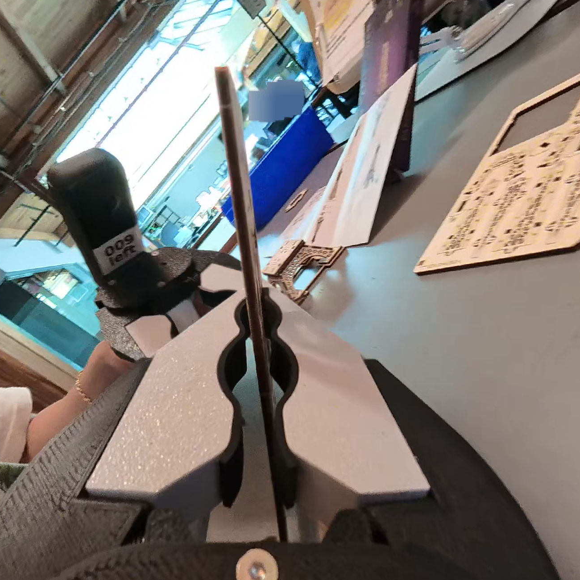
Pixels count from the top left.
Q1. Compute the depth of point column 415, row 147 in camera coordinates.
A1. I'd estimate 43.5 cm.

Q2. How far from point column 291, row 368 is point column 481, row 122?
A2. Around 33.7 cm.

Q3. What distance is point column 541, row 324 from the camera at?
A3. Around 15.2 cm.

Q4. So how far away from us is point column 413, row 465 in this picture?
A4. About 6.8 cm.

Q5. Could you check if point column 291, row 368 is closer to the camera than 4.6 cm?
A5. No.

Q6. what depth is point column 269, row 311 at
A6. Close to 12.0 cm.

